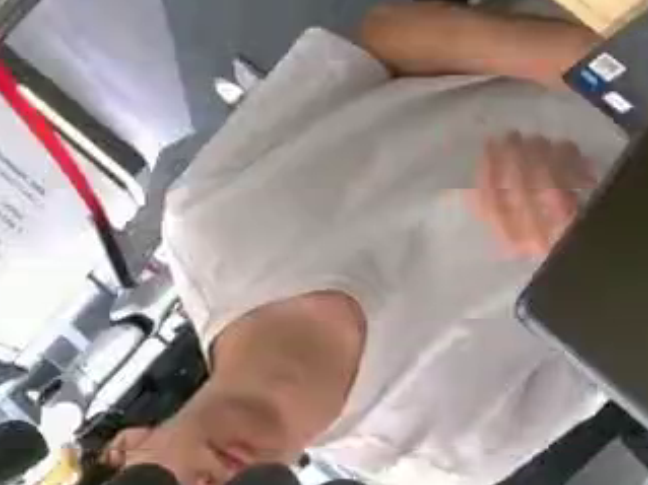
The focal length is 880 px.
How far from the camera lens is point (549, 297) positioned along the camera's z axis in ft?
0.85

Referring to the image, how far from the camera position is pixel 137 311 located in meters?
1.99

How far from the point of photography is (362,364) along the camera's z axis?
77.6cm

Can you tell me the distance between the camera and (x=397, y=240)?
77.3cm
